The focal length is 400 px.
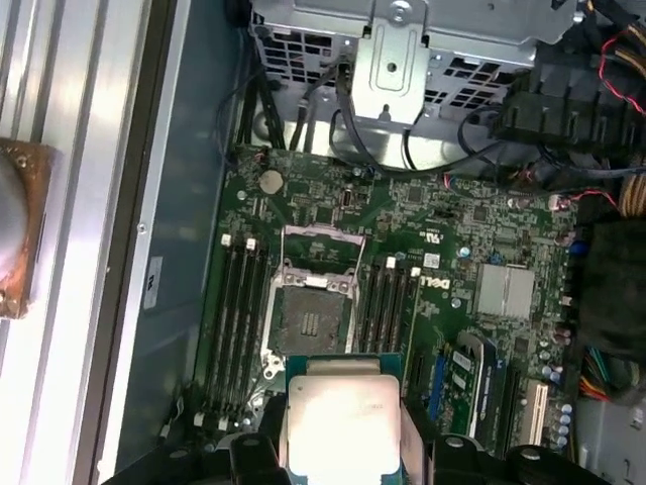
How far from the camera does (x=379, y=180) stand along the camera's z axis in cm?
34.5

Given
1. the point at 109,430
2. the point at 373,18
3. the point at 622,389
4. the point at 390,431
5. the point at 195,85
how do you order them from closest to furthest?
the point at 390,431 → the point at 109,430 → the point at 195,85 → the point at 373,18 → the point at 622,389

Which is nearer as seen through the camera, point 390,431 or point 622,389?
point 390,431

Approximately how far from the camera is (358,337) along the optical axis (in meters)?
0.340

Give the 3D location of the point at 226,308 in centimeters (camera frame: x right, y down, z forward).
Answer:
(-8.0, 5.1, 33.8)

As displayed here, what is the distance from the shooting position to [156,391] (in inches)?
10.58

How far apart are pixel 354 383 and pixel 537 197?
0.277 m

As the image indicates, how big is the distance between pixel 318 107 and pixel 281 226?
114 millimetres

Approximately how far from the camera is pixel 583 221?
0.335m

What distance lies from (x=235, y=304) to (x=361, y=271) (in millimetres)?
111

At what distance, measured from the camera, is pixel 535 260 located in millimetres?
343

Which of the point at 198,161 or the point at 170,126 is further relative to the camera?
the point at 198,161

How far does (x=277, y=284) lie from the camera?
339 millimetres

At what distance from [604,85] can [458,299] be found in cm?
18.6

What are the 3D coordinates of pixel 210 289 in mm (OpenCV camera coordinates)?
(-95, 35, 340)

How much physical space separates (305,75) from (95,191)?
0.217m

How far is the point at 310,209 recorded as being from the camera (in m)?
0.344

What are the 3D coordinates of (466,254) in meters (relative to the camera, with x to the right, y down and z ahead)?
(0.122, 0.005, 0.337)

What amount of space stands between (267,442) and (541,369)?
0.315m

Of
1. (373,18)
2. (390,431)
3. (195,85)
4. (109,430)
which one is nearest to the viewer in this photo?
(390,431)

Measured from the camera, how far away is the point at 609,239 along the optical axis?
29.8 cm

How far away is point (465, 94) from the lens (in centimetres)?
32.6

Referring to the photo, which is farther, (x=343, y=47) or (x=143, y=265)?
(x=343, y=47)
